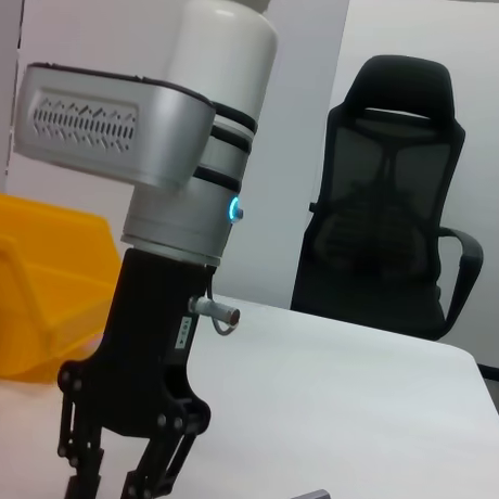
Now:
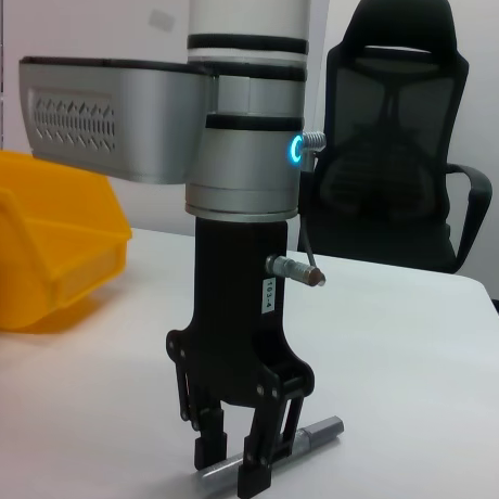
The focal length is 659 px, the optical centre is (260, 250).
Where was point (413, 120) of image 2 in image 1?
[409, 183]
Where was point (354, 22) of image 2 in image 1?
[356, 84]
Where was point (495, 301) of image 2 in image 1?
[481, 365]
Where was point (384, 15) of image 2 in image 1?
[385, 80]
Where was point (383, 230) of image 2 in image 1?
[374, 288]
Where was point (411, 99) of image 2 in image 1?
[408, 162]
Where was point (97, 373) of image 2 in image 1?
hidden
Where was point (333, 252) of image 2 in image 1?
[324, 307]
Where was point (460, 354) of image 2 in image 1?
[447, 427]
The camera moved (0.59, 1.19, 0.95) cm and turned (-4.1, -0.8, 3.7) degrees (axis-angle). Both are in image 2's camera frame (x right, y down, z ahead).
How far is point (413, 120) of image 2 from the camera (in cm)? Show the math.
Match in image 1: (409, 183)
Lens distortion: small
Corrected for the turn = (409, 183) rotated by (4.1, 0.8, -3.7) degrees = (414, 125)
Disparity in y = 125 - 120 = 5 px, too small to triangulate
Depth ≈ 224.7 cm
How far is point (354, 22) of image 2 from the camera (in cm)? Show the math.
Match in image 1: (356, 84)
Lens distortion: small
Corrected for the turn = (356, 84) rotated by (4.1, 0.8, -3.7) degrees = (355, 26)
Disparity in y = 26 - 22 = 4 px, too small to triangulate
Depth ≈ 225.3 cm
